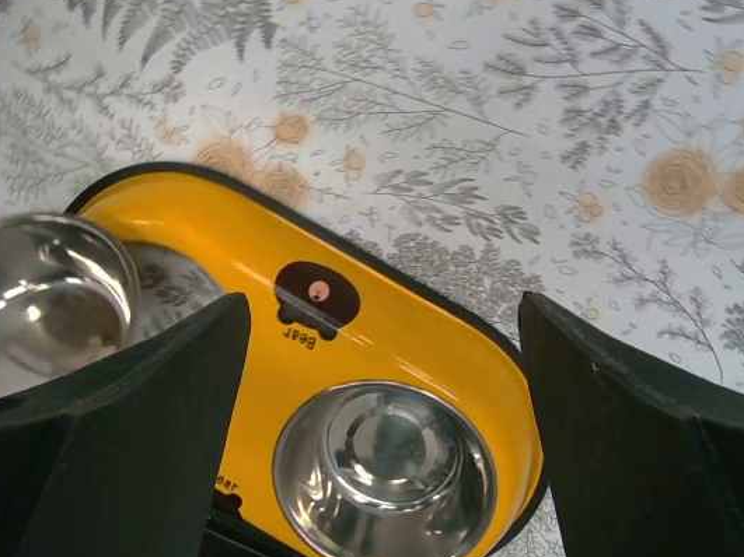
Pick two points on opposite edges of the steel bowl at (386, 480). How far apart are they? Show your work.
Physical size ≈ 13.7 cm
Opposite edges: (273, 473), (493, 473)
Apparent size = 493 - 273 = 220 px
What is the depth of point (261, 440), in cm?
34.1
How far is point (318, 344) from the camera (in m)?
0.323
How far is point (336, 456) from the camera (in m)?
0.373
